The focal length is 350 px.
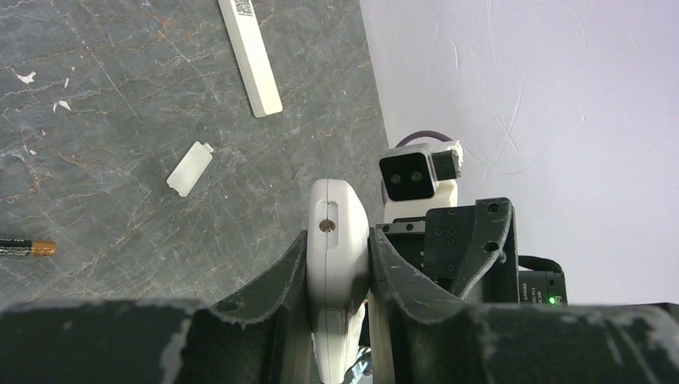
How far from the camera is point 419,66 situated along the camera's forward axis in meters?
0.726

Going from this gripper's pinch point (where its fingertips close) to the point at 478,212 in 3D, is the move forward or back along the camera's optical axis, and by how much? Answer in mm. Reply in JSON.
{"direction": "forward", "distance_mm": 77}

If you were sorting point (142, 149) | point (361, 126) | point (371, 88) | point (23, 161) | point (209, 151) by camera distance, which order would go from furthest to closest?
point (371, 88), point (361, 126), point (209, 151), point (142, 149), point (23, 161)

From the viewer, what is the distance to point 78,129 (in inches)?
10.27

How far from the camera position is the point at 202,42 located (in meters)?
0.366

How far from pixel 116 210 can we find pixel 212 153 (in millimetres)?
112

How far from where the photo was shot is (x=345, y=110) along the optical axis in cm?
61.7

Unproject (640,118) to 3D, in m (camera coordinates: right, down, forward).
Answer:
(0.504, -0.128, 0.583)

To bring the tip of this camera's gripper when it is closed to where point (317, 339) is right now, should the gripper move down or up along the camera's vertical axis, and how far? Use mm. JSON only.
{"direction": "down", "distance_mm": 32}

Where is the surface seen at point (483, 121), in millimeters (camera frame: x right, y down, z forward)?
(280, -146, 699)

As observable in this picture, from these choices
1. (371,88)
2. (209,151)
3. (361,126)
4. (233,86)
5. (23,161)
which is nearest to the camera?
(23,161)

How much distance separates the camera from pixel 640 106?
580 mm

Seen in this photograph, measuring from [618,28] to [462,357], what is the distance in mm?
746

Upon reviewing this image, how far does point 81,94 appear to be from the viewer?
0.870 ft

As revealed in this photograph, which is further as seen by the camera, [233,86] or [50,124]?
[233,86]

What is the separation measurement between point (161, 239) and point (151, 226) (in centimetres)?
1.5

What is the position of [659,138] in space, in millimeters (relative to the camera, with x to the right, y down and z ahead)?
(533, -93, 580)

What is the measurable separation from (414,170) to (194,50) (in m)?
0.261

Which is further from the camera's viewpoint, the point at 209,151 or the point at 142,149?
the point at 209,151

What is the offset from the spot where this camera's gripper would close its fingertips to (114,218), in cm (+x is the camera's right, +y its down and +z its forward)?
(-18.4, 0.2, 12.8)

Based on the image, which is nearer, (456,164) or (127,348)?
(127,348)

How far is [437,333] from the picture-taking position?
4.3 cm

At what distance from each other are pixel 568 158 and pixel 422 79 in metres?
0.324

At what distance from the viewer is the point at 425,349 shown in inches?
1.87

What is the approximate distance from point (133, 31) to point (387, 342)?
1.145ft

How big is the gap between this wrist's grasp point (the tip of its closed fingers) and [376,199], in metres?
0.545

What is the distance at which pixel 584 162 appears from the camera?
638 millimetres
